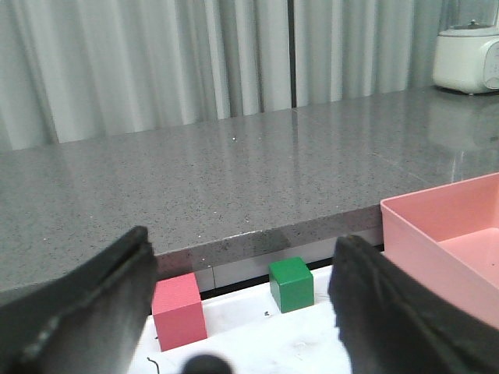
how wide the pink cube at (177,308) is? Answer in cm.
~5.7 cm

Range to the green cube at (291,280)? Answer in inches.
~19.9 in

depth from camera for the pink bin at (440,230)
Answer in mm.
~617 mm

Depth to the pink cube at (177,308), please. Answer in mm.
~460 mm

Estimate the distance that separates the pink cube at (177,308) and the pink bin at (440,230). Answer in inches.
~16.9 in

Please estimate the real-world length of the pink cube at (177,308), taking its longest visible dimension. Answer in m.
~0.082 m

